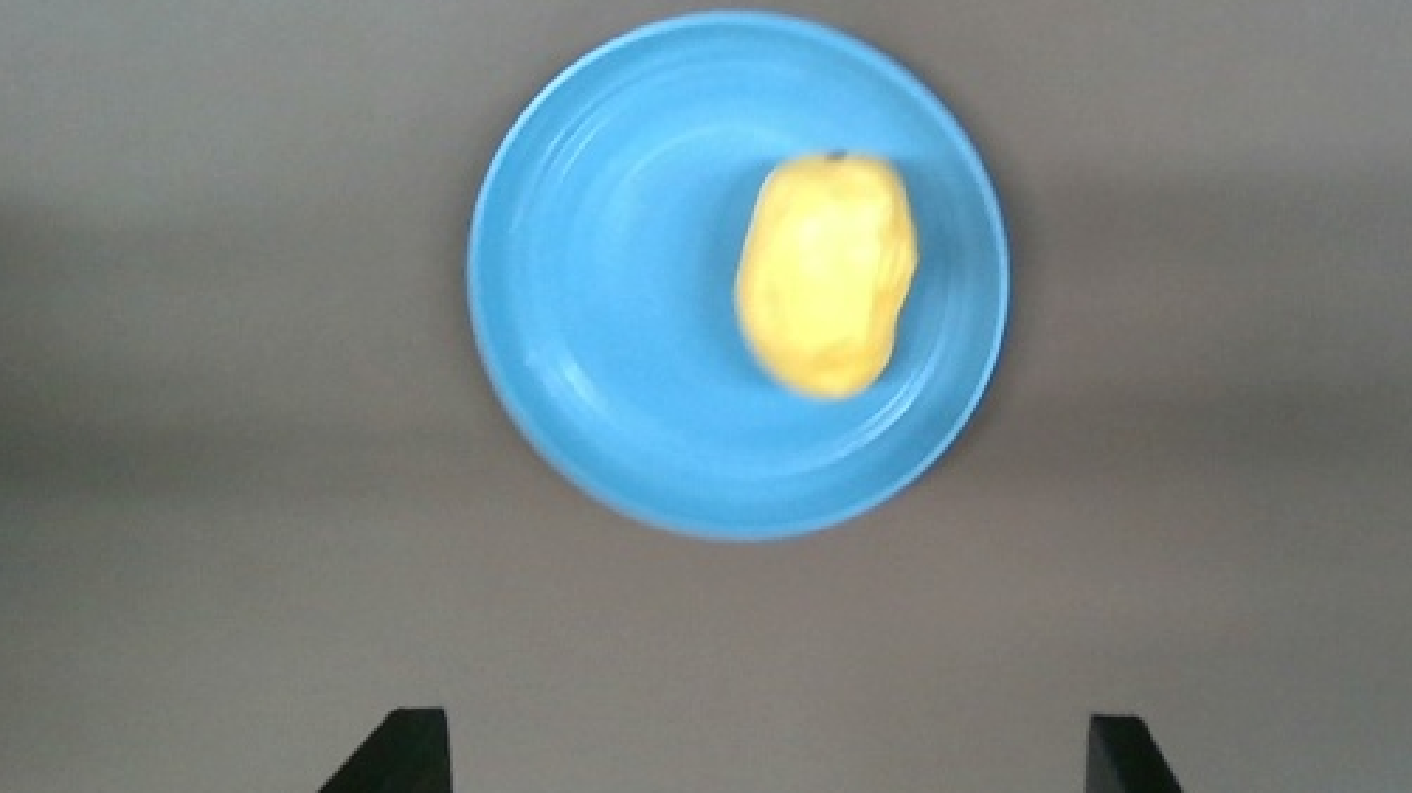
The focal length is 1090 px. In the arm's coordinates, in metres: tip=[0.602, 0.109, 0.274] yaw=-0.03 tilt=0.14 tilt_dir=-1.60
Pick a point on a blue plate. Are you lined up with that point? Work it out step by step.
Blue plate: at (628, 172)
Going straight down, the gripper lands at: (812, 350)
Error right in the image ≈ -0.068 m
Error up in the image ≈ 0.058 m
Image right, in the arm's axes = (cos(yaw), sin(yaw)) = (cos(-0.03), sin(-0.03)) = (1.000, -0.030)
Image up, in the arm's axes = (-sin(yaw), cos(yaw)) = (0.030, 1.000)
Move = error right · image right + error up · image up = -0.068 · (1.000, -0.030) + 0.058 · (0.030, 1.000) = (-0.066, 0.060) m
New position = tip + move = (0.602, 0.109) + (-0.066, 0.060) = (0.536, 0.169) m
Length of the move = √((-0.066)² + 0.060²) = 0.089 m
Lined up (within 0.02 m)? 0.089 ≥ 0.02, so no
